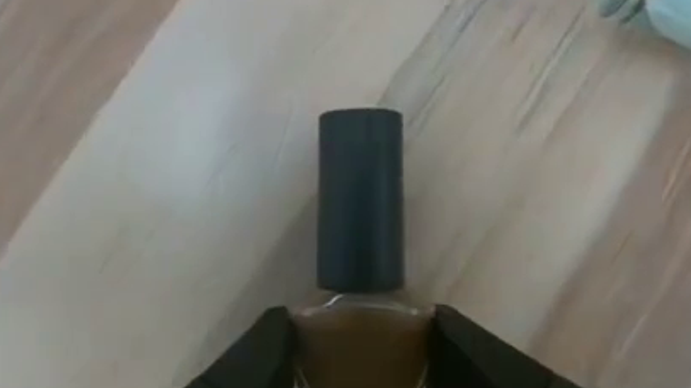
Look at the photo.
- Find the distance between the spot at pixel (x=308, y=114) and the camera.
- 11.6 centimeters
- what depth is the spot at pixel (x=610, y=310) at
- 11.9 centimeters
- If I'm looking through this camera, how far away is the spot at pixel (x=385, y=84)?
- 11.7 centimeters
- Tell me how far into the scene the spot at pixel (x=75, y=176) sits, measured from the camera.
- 11.1 centimeters
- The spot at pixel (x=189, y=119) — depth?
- 11.4 centimeters
